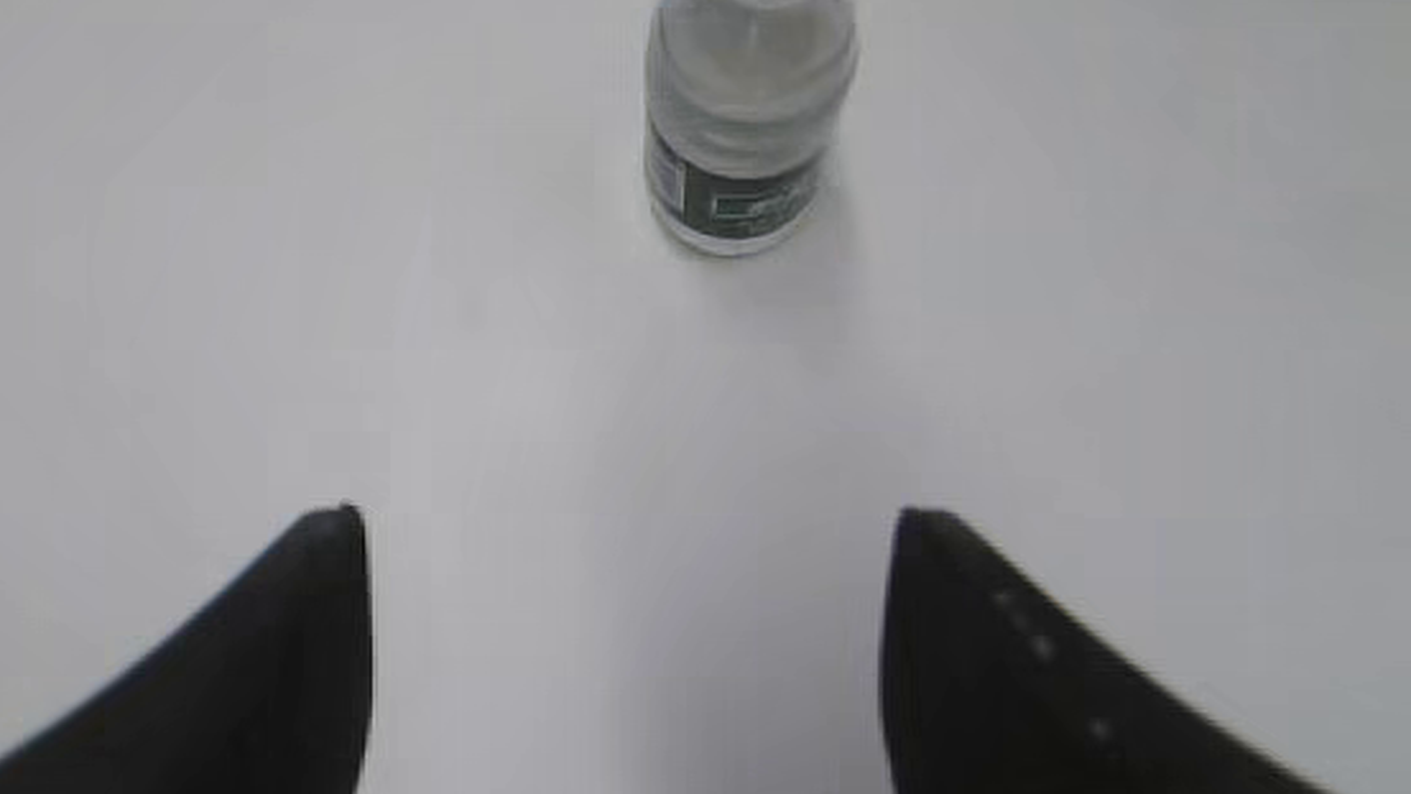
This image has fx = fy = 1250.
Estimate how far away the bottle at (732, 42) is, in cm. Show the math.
Actual size ~ 5.6 cm
Opposite edges: (652, 17), (851, 81)
Apparent size = sqrt((851 - 652)**2 + (81 - 17)**2) = 209 px
Depth = focal length * actual size / apparent size = 1250 * 5.6 / 209 = 33.5 cm
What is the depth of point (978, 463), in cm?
41.0
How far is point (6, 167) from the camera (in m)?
0.457
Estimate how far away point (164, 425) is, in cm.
42.6
